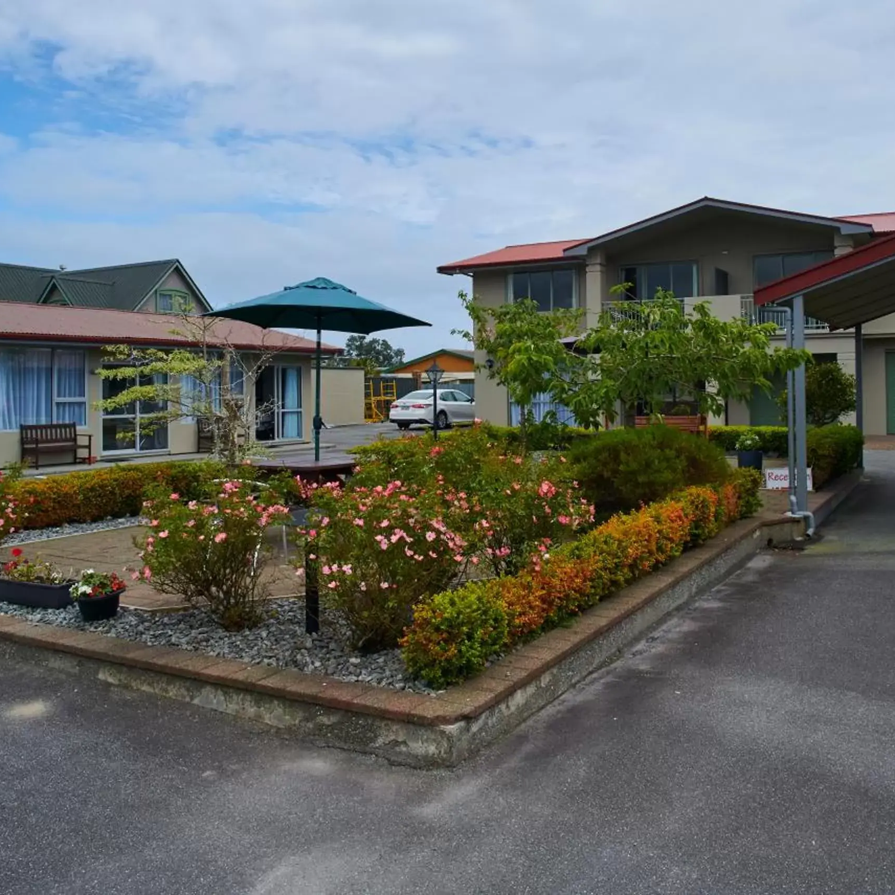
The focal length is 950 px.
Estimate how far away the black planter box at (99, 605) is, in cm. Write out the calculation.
Edge pixels: (75, 599), (122, 592)
Actual span ≈ 30.0 cm
Apparent span = √((122 - 75)² + (599 - 592)²) = 48 px
Distance from the camera = focal length × actual span / apparent span = 950 × 30.0 / 48 = 593.8 cm
